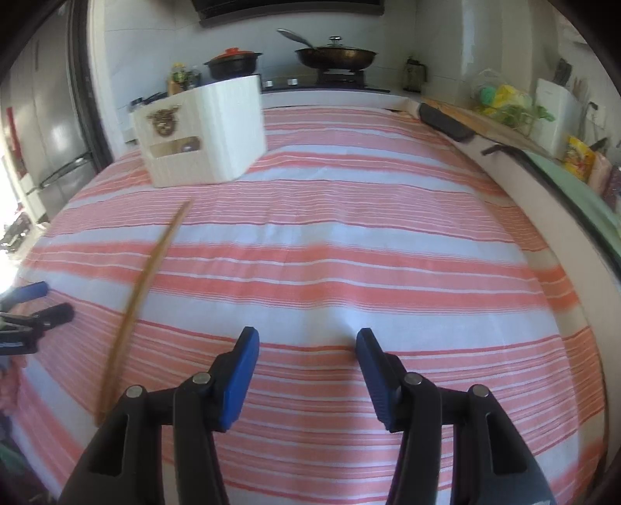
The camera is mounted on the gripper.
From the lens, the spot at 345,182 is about 24.8 cm away.
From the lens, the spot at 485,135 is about 24.7 cm away.
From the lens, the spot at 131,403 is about 5.4 cm away.
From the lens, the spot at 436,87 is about 66.4 cm away.
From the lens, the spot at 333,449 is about 8.8 cm away.
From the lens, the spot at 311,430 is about 9.5 cm away.
